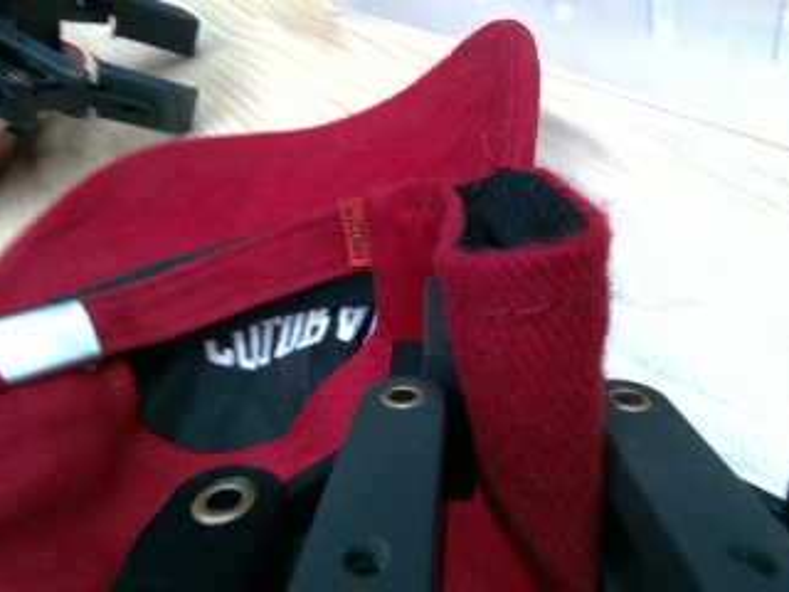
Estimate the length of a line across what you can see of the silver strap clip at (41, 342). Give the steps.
True size: about 1.8 cm
Edges: (33, 311), (50, 373)
Size in the image = sqrt((50 - 33)^2 + (373 - 311)^2) = 64 px
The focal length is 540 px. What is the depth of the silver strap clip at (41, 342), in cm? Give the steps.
Distance from the camera = focal length * true size / size in the image = 540 * 1.8 / 64 = 15.2 cm
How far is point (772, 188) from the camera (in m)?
0.164
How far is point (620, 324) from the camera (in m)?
0.151
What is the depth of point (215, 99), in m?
0.273
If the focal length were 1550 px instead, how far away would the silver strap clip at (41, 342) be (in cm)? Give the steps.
Distance from the camera = focal length * true size / size in the image = 1550 * 1.8 / 64 = 43.6 cm
